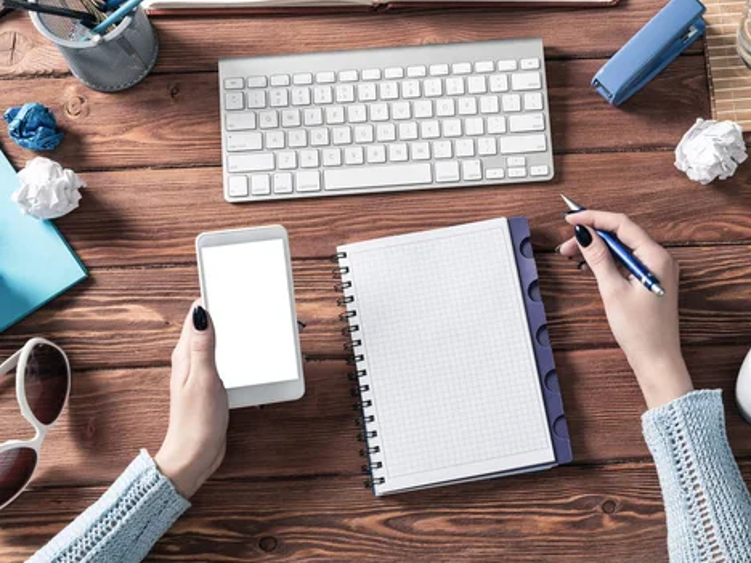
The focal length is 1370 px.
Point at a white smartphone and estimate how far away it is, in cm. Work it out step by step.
Position in the image: (252, 313)
Edge pixels: (238, 230), (267, 401)
Size in pixels = sqrt((267 - 238)**2 + (401 - 230)**2) = 173 px
True size ~ 13.7 cm
Depth = focal length * true size / size in pixels = 1370 * 13.7 / 173 = 108.5 cm
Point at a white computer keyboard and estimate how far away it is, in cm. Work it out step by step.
Position in the image: (384, 119)
Edge pixels: (223, 132), (548, 109)
Size in pixels = sqrt((548 - 223)**2 + (132 - 109)**2) = 326 px
True size ~ 27.0 cm
Depth = focal length * true size / size in pixels = 1370 * 27.0 / 326 = 113.5 cm
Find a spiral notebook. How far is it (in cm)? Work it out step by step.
Position in the image: (453, 356)
Edge pixels: (430, 231), (472, 478)
Size in pixels = sqrt((472 - 430)**2 + (478 - 231)**2) = 251 px
True size ~ 20.2 cm
Depth = focal length * true size / size in pixels = 1370 * 20.2 / 251 = 110.3 cm
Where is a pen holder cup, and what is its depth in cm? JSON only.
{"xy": [108, 48], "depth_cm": 109.0}
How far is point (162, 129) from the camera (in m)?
1.15
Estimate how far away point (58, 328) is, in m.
1.12
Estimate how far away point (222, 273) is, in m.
1.09
